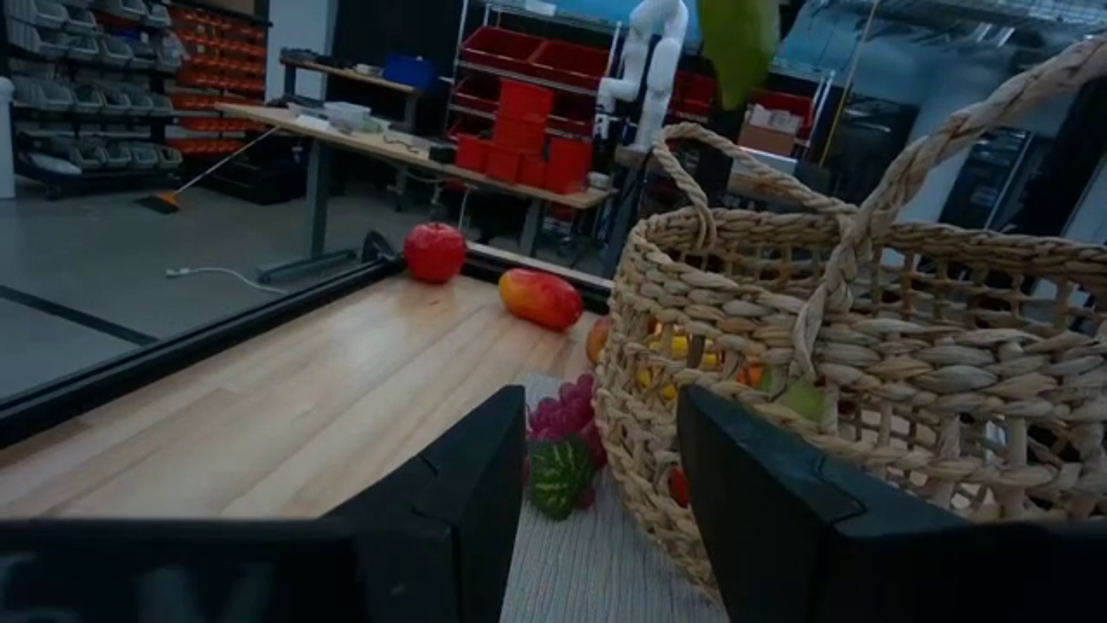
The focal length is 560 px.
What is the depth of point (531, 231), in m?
2.539
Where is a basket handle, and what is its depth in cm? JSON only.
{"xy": [883, 205], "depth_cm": 17.2}
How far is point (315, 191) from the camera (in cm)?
285.4
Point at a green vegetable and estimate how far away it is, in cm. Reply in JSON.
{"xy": [563, 469], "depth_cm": 36.0}
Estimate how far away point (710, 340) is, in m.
0.206
